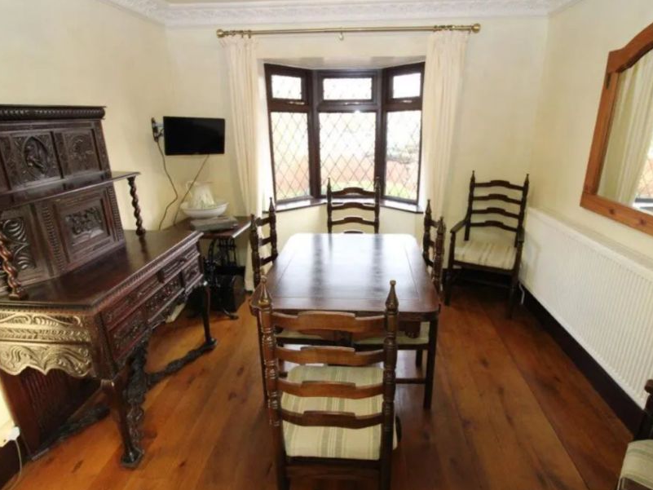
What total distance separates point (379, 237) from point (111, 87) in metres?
2.03

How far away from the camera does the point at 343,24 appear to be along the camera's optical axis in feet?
9.40

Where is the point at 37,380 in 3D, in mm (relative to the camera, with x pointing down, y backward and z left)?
(667, -1854, 1420)

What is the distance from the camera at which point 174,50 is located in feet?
10.1

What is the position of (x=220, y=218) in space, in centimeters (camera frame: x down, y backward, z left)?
(-22, -296, 85)

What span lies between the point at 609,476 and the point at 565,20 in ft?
9.49

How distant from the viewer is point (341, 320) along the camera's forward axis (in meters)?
1.11

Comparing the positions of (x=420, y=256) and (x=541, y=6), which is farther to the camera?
(x=541, y=6)

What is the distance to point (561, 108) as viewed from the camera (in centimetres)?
258

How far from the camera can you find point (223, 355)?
2.57 m

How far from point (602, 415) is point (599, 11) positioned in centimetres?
242

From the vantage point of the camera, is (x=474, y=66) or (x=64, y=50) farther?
(x=474, y=66)

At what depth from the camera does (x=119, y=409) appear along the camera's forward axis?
1656 mm

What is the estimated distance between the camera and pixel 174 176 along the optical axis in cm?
315

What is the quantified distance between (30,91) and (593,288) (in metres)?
3.22

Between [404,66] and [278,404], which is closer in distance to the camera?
[278,404]

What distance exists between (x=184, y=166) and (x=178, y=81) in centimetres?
71

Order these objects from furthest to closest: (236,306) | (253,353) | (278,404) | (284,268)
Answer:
(236,306), (253,353), (284,268), (278,404)

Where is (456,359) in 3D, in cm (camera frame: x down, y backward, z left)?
(78, -241, -90)

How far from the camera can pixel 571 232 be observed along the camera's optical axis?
7.32 ft

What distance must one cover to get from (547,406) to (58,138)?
2929mm

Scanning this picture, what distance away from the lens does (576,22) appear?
2382 millimetres

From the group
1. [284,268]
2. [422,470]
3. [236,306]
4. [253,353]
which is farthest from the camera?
[236,306]
